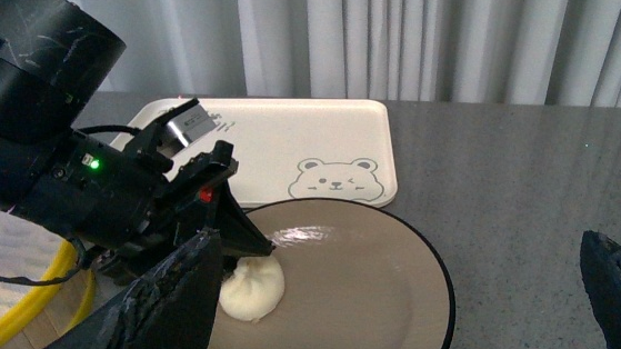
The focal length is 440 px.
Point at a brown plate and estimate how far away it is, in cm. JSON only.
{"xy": [359, 330], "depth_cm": 33.9}
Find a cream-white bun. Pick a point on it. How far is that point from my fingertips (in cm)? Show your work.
Where the fingertips would meet: at (390, 243), depth ≈ 10.0 cm
Cream-white bun: at (252, 291), depth ≈ 33.5 cm
Forward = object depth - fingertip depth = 33.5 - 10.0 = 23.5 cm
Right of the fingertips ≈ -8.6 cm
Down from the fingertips ≈ 9.0 cm
Total distance = sqrt(forward^2 + right^2 + down^2) = sqrt(23.5^2 + (-8.6)^2 + 9.0^2) = 26.6 cm
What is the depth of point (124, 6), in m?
0.711
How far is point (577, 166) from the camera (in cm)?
57.4
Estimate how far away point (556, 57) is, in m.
0.717
